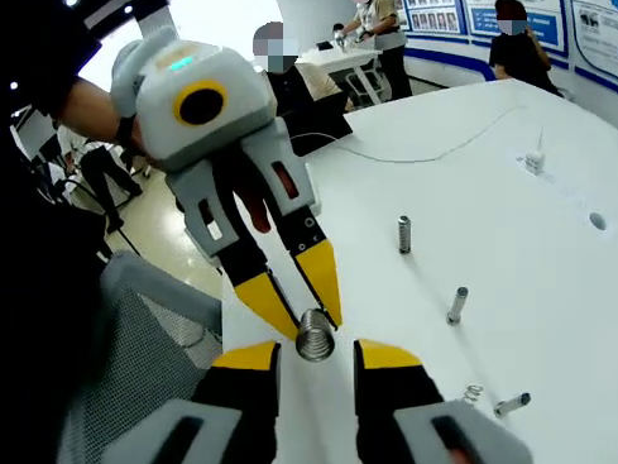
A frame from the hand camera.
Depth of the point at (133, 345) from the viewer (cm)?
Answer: 24.0
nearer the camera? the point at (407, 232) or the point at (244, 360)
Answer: point at (244, 360)
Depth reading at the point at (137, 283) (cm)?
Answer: 27.8
